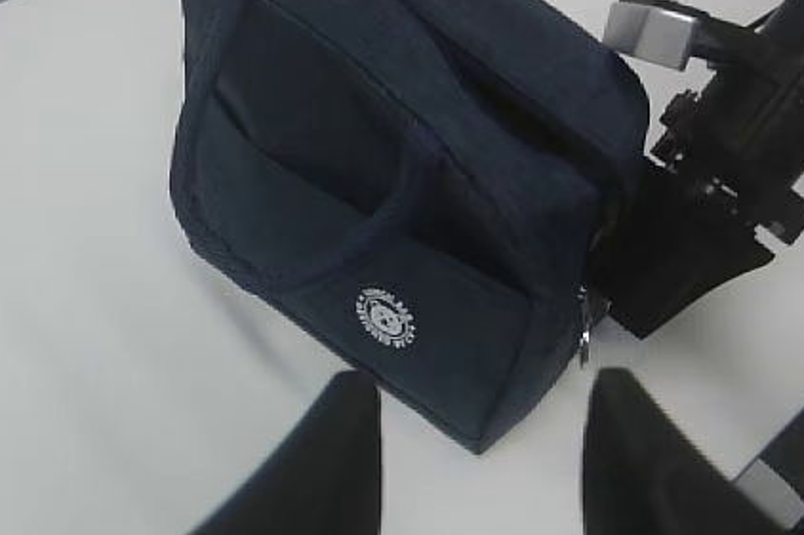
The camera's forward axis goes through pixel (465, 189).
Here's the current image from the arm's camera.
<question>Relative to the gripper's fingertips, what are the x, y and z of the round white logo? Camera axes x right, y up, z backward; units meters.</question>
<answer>(-0.040, -0.026, -0.309)</answer>
